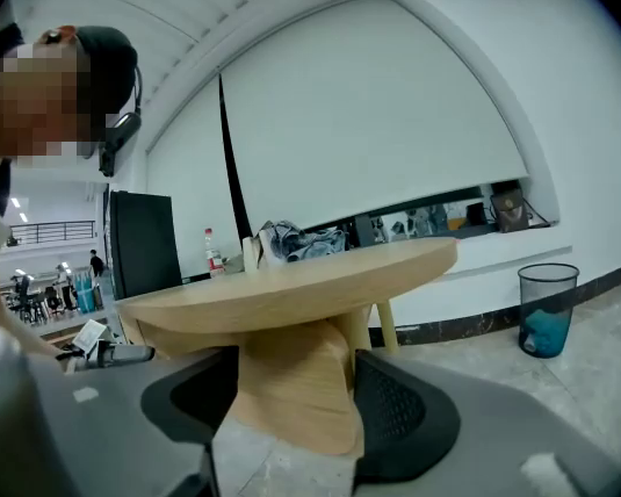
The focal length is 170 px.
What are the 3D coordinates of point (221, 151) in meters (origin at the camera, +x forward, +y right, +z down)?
(1.219, -0.701, -0.796)

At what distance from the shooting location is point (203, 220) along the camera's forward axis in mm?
1337

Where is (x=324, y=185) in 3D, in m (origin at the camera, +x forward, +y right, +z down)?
(0.963, 0.080, -0.356)

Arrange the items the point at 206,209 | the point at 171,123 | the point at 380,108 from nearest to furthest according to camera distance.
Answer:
the point at 380,108, the point at 206,209, the point at 171,123

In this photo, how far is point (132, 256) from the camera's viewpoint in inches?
26.27

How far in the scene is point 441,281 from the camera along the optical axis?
57.7 centimetres

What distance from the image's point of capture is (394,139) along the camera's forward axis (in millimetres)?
776

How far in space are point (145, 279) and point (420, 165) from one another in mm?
1519

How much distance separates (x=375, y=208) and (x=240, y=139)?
1138mm

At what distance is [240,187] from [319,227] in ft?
2.34

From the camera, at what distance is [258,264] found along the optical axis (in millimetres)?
893

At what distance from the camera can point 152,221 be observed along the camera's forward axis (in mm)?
800

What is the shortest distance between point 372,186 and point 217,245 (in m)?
1.17

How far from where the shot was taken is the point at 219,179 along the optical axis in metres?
1.24

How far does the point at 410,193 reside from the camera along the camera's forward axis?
76.9cm

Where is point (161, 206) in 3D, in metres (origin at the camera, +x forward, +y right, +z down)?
(0.865, -0.914, -0.284)

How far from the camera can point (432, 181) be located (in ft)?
2.34

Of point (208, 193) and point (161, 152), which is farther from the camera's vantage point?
point (161, 152)

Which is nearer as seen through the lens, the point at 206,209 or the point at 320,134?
the point at 320,134

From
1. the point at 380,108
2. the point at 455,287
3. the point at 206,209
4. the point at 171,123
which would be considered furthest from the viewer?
the point at 171,123

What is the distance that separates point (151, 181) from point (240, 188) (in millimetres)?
1872

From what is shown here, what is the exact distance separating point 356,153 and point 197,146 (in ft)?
4.77

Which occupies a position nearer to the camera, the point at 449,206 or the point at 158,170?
the point at 449,206
